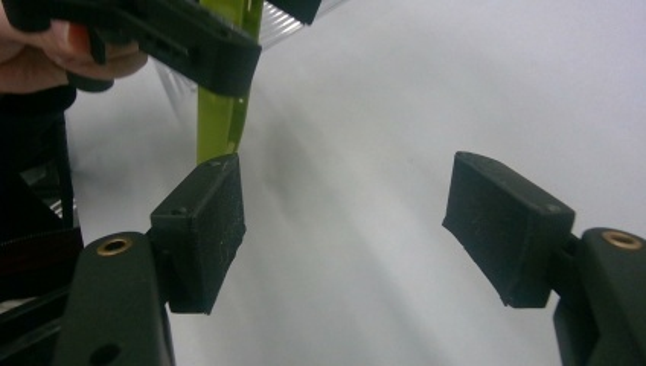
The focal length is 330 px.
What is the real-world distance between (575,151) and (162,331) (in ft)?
0.781

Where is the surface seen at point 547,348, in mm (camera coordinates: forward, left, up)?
(160, -110, -80)

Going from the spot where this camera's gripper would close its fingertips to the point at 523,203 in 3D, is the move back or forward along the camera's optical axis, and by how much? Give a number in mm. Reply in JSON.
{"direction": "back", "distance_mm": 37}

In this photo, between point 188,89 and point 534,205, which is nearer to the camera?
point 534,205

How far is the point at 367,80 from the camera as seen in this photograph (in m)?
0.276

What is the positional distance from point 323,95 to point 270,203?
0.105 meters

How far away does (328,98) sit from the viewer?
0.278m

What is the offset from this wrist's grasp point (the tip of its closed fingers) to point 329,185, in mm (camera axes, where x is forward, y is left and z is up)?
(125, 3, 7)

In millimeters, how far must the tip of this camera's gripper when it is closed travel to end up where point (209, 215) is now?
48

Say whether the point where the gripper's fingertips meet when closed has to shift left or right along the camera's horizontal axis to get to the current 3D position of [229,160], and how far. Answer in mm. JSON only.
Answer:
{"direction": "left", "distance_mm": 37}

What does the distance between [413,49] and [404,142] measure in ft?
0.310

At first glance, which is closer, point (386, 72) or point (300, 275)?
point (300, 275)

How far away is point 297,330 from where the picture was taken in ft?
0.642

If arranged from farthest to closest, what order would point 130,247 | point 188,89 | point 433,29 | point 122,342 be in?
point 188,89
point 433,29
point 130,247
point 122,342

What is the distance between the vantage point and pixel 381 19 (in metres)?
0.308

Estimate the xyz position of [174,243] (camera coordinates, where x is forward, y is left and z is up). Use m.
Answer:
(0.073, 0.033, -0.013)

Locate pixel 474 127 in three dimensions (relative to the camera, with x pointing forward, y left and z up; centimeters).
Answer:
(22.8, -10.6, 3.9)

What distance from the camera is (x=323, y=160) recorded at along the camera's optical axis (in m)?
0.249

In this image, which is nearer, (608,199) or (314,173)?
(608,199)

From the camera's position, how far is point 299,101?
28.5 centimetres

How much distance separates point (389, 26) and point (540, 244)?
0.276 m

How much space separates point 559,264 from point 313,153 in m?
0.197

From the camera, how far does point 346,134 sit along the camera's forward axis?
0.836ft

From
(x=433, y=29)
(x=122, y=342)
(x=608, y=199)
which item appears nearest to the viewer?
(x=122, y=342)

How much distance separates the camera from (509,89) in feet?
0.772

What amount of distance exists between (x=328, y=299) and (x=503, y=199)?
0.142 metres

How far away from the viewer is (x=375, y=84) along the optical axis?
271 mm
